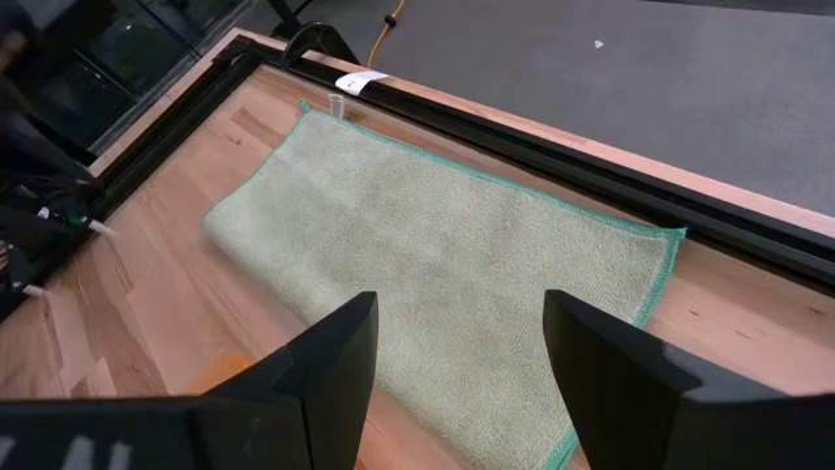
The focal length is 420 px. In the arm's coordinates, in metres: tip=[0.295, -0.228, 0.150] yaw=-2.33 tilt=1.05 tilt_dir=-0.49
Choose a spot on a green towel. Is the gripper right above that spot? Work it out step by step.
Green towel: at (358, 214)
Where the gripper would land: (563, 432)
Error right in the picture ~ -0.144 m
Error up in the picture ~ 0.191 m
Picture right, in the arm's axes = (cos(yaw), sin(yaw)) = (cos(-2.33), sin(-2.33)) = (-0.688, -0.725)
Picture up, in the arm's axes = (-sin(yaw), cos(yaw)) = (0.725, -0.688)
Move = error right * picture right + error up * picture up = -0.144 * (-0.688, -0.725) + 0.191 * (0.725, -0.688) = (0.238, -0.027) m
Target = tip + move = (0.295, -0.228) + (0.238, -0.027) = (0.533, -0.255) m
Distance to move = sqrt(0.238**2 + (-0.027)**2) = 0.240 m
Lined up (within 0.02 m)? 0.240 >= 0.02, so no
